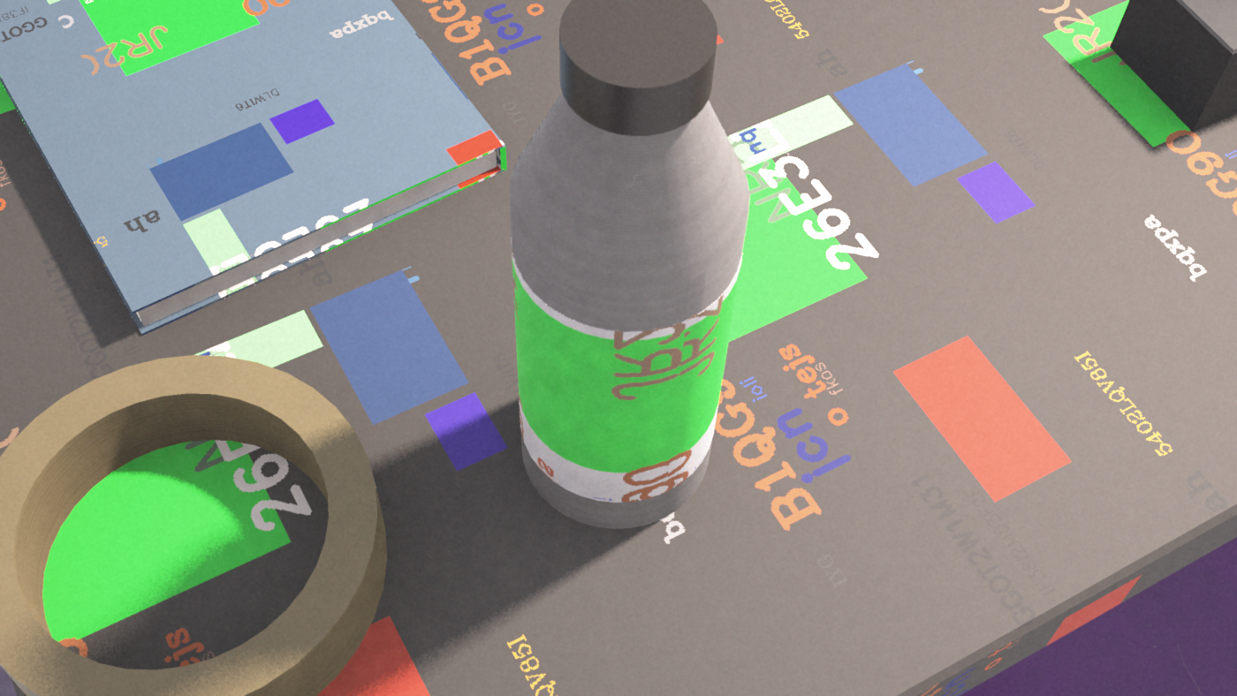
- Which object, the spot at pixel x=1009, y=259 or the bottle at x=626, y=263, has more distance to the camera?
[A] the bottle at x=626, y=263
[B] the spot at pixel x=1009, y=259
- [B]
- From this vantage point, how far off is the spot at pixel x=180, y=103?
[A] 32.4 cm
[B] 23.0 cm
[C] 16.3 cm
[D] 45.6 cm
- [D]
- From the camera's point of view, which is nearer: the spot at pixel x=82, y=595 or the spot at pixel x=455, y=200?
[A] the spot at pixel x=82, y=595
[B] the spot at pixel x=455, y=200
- [A]
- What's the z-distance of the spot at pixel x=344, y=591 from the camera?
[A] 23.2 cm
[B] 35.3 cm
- [B]
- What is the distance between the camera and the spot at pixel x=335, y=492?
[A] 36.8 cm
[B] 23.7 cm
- [A]
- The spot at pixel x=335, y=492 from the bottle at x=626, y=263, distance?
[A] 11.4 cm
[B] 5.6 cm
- [A]
